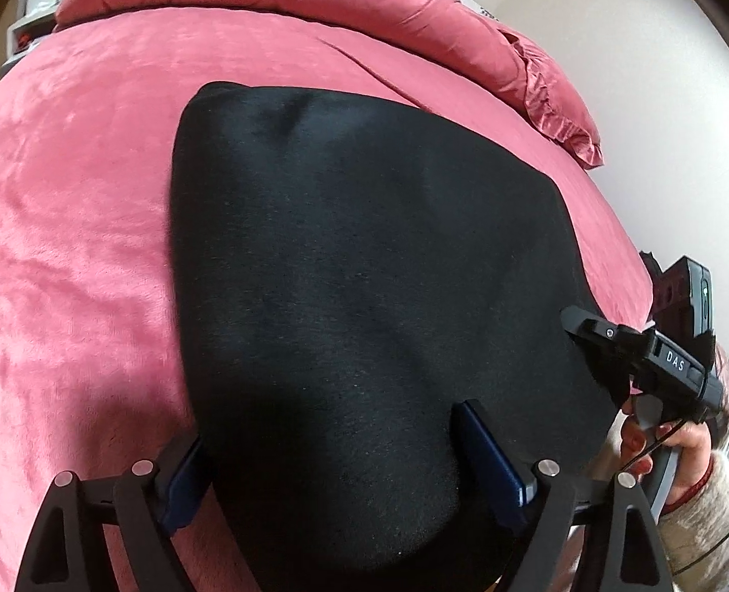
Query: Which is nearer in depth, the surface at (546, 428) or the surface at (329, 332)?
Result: the surface at (329, 332)
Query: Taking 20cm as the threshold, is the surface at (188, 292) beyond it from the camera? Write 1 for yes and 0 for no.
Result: 0
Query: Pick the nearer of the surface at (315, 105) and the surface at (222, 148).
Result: the surface at (222, 148)
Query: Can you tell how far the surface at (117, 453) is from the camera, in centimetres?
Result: about 7.8cm
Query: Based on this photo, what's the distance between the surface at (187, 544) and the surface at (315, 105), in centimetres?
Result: about 22.8cm
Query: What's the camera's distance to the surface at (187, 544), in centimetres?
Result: about 7.4cm
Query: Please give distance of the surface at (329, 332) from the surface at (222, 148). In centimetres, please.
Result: about 10.0cm
